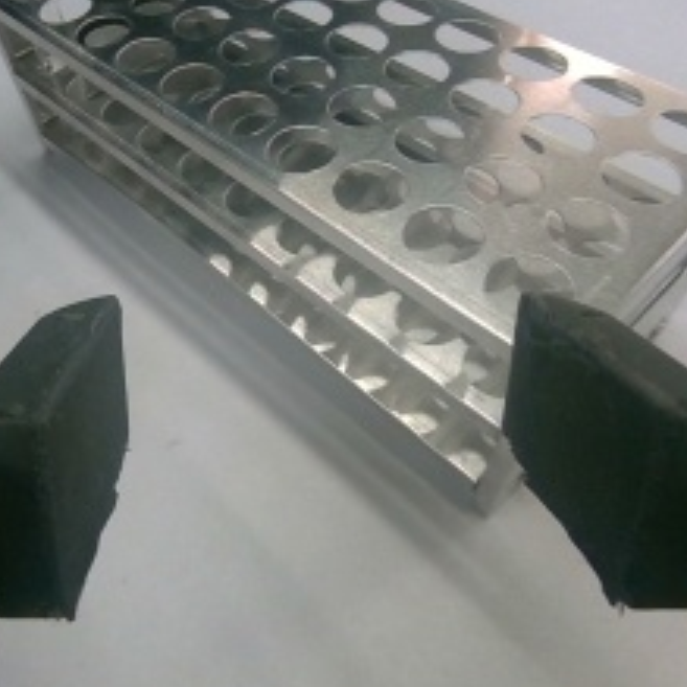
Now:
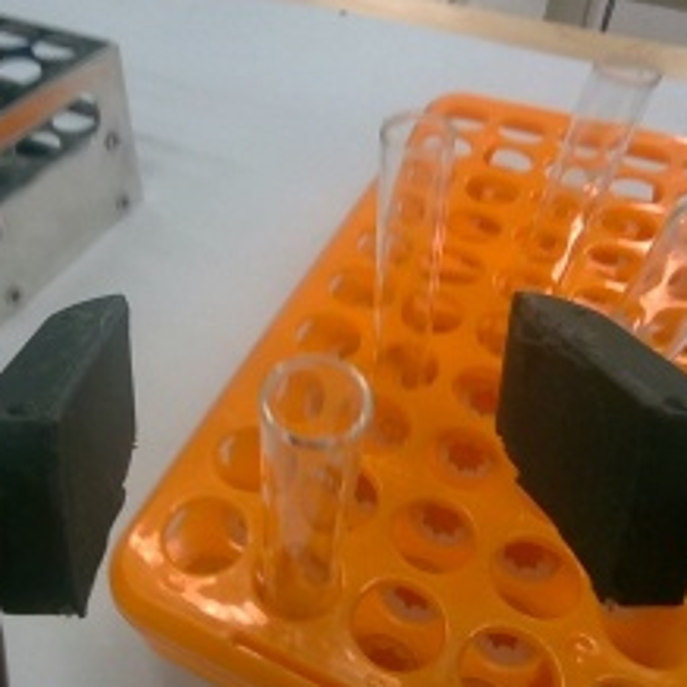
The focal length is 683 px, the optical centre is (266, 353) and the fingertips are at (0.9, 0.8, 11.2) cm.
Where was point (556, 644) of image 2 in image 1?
out of view
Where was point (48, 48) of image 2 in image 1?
[685, 134]
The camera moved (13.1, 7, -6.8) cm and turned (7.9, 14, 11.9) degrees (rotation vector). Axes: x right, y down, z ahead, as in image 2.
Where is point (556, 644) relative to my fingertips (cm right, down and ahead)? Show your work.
Match in image 1: out of view, so can't triangulate
Depth ≈ 13.1 cm
Right of the camera = (x − centre x) × depth ÷ focal length = (556 − 266) × 13.1 ÷ 683 = 5.6 cm
Down from the camera = (y − centre y) × depth ÷ focal length = (644 − 353) × 13.1 ÷ 683 = 5.6 cm
Offset = (right, down, depth) − fingertips = (5.6, 5.6, 13.1) − (0.9, 0.8, 11.2) = (4.7, 4.8, 1.9) cm
Is that point where the fingertips would close? no
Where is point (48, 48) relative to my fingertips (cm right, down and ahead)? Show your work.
Match in image 1: (685, 134)
Lens distortion: small
Corrected for the turn = (685, 134) rotated by (-7.9, -14, -11.9) degrees = (436, 196)
Parallax in x = 436 − 48 = 388 px
Pixels from centre = 436 − 266 = 170 px
Depth = (focal length × move right − pixels from centre × move ahead) ÷ parallax = (683 × 13.1 − 170 × (-6.8)) ÷ 388 = (8947.3 − (-1156)) ÷ 388 = 10103.3 ÷ 388 = 26.0 cm
Right of the camera = (x − centre x) × depth ÷ focal length = (48 − 266) × 26.0 ÷ 683 = -8.3 cm
Down from the camera = (y − centre y) × depth ÷ focal length = (48 − 353) × 26.0 ÷ 683 = -11.6 cm
Offset = (right, down, depth) − fingertips = (-8.3, -11.6, 26.0) − (0.9, 0.8, 11.2) = (-9.2, -12.4, 14.8) cm
Is that point where the fingertips would close? no
